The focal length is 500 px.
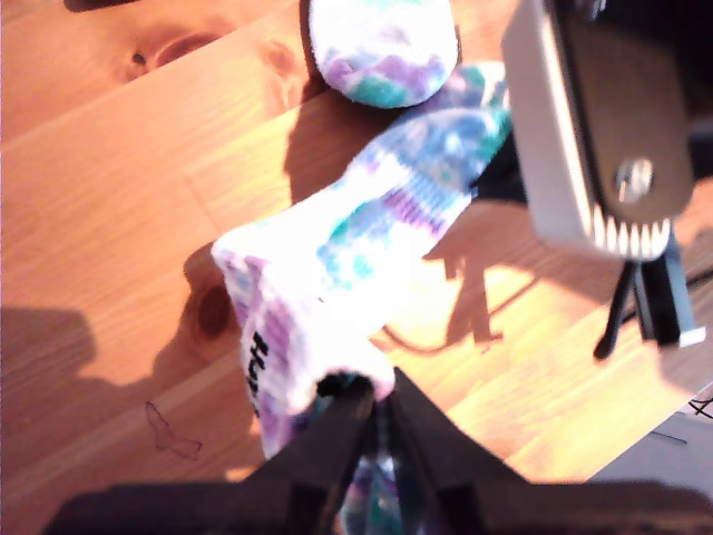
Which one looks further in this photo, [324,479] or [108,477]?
[108,477]

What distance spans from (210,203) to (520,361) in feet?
0.648

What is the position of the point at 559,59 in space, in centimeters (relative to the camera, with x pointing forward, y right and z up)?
(11.7, 4.4, 5.0)

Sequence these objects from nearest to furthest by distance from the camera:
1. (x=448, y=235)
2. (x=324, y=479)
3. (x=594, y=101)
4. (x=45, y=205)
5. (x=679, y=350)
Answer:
1. (x=324, y=479)
2. (x=594, y=101)
3. (x=45, y=205)
4. (x=448, y=235)
5. (x=679, y=350)

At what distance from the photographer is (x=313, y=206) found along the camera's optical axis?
248 millimetres

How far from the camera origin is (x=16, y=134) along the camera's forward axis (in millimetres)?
239

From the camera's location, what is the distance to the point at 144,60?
251 mm

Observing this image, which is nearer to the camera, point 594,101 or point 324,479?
point 324,479

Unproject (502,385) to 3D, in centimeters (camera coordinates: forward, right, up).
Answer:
(29.8, 7.9, -6.4)

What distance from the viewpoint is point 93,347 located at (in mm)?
250

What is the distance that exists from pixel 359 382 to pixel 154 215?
17.9 cm

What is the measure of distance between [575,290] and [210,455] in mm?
229

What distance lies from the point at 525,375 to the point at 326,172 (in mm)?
166

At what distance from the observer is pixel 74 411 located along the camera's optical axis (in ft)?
0.816

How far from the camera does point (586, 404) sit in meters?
0.311

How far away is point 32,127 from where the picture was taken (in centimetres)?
24.1

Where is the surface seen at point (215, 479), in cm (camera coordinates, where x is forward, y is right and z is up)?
(26.4, -8.0, -10.6)

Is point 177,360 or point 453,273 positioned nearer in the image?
point 177,360

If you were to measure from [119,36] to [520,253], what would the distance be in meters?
0.241

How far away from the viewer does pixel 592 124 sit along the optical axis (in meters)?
0.115

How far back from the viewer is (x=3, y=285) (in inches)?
9.48

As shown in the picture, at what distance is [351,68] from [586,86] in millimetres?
160

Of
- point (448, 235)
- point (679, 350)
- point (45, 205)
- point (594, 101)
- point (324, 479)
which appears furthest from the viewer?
point (679, 350)
